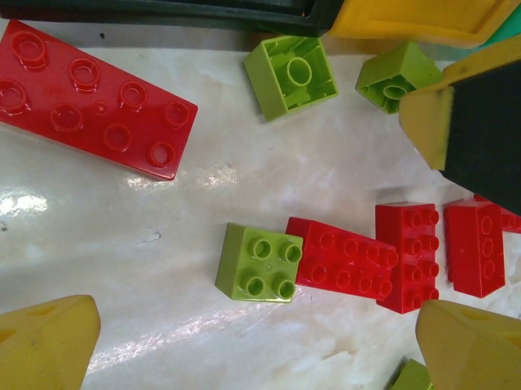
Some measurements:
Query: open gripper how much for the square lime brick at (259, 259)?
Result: About 3.5 cm, judging by the image.
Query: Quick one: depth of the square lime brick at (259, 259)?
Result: Depth: 13.5 cm.
